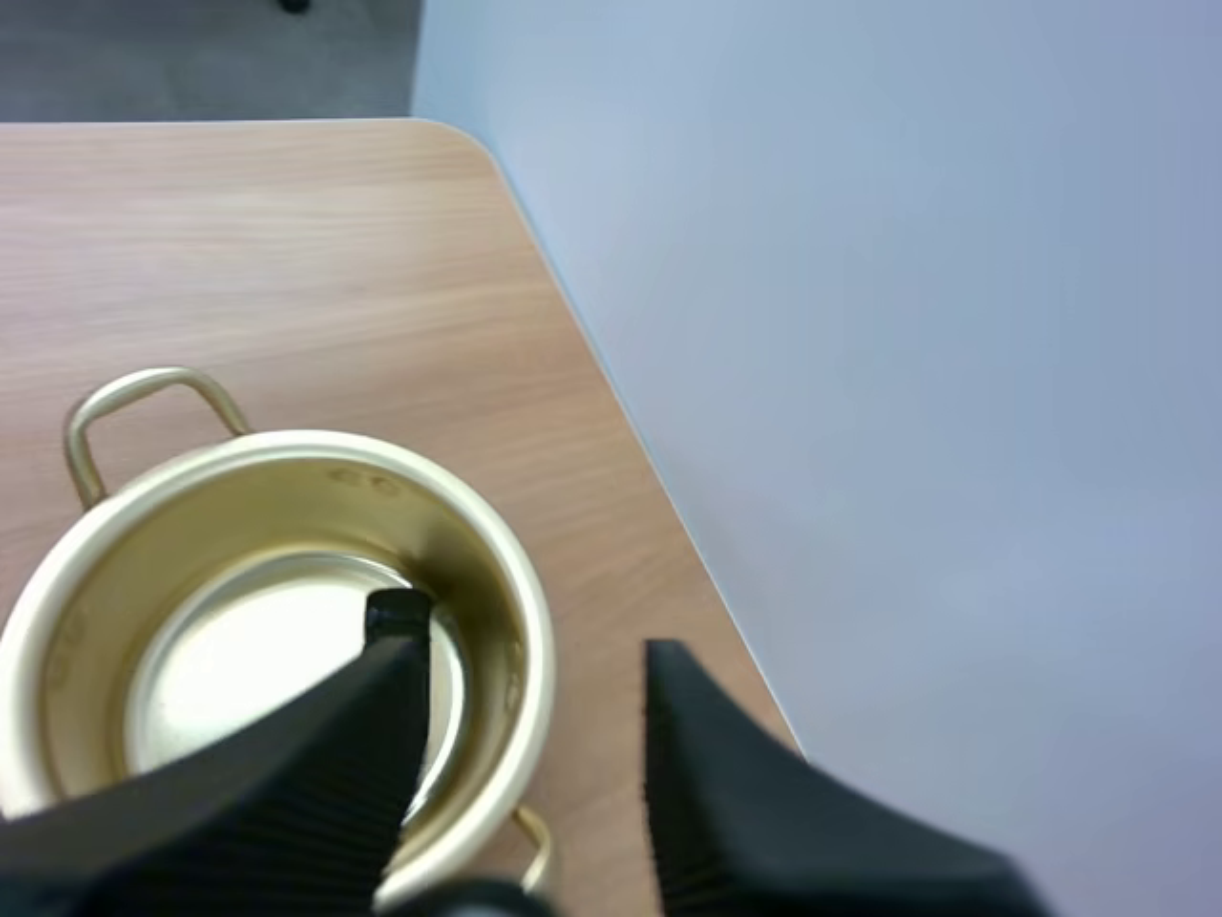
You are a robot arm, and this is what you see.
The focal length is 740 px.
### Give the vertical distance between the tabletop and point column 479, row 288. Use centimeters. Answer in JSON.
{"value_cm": 0.0}

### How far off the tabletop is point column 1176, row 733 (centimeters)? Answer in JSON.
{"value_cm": 17.6}

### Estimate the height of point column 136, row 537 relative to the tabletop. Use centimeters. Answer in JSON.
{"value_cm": 5.9}

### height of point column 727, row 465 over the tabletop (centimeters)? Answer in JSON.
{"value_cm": 5.8}

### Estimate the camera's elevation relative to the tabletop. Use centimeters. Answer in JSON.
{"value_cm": 32.6}

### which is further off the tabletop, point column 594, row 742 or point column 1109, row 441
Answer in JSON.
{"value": "point column 1109, row 441"}

